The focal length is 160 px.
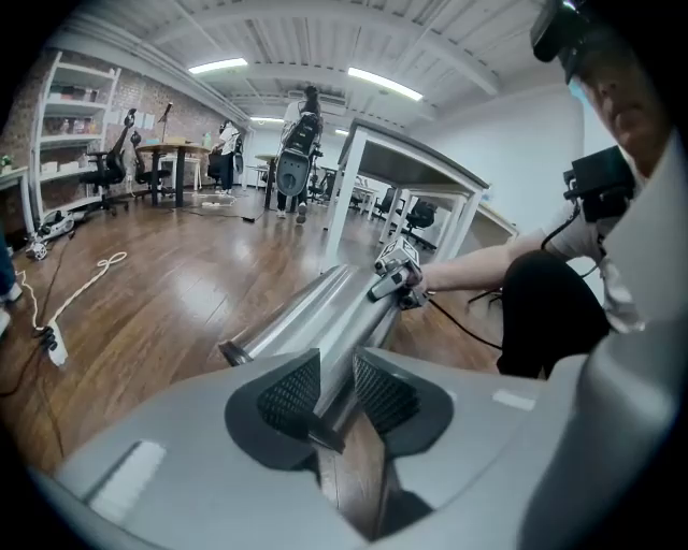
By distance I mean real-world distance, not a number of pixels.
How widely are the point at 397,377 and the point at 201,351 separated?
0.453 metres

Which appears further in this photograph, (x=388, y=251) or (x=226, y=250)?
(x=226, y=250)

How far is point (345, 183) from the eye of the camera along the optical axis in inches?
21.46

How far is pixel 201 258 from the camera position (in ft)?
2.111

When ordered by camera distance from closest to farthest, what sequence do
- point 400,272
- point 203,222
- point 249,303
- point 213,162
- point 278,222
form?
1. point 400,272
2. point 249,303
3. point 203,222
4. point 278,222
5. point 213,162

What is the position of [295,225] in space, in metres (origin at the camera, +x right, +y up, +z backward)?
(-0.448, 0.467, -1.510)

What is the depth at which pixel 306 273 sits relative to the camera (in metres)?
0.781

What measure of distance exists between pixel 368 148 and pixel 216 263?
2.702ft

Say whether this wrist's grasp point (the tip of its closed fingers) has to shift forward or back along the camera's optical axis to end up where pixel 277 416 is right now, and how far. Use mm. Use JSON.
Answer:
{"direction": "back", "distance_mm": 48}

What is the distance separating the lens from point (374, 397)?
8.8 centimetres

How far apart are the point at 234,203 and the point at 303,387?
2.515 metres

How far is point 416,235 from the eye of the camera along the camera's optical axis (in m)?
2.206

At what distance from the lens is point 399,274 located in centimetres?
30.2

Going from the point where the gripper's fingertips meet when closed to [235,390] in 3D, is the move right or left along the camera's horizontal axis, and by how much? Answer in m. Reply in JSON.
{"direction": "left", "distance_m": 0.050}

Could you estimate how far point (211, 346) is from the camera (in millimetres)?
322

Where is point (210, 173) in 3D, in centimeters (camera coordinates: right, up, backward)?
(-293.1, 223.4, -269.6)

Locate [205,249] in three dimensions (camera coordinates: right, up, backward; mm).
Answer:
(-727, 125, -720)

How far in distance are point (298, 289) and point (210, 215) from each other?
1363 mm

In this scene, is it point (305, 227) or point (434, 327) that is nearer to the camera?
point (434, 327)

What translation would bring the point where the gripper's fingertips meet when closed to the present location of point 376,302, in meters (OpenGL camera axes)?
(0.052, 0.004, -0.157)

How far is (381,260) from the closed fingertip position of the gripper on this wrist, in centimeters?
28.7

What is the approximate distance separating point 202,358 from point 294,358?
0.387 meters

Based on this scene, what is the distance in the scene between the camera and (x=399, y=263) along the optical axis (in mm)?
326

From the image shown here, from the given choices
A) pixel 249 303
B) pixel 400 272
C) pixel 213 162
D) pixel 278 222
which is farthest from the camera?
pixel 213 162

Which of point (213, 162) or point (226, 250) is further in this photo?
point (213, 162)

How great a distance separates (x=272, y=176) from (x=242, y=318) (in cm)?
193.6

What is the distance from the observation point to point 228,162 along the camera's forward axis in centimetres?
231.7
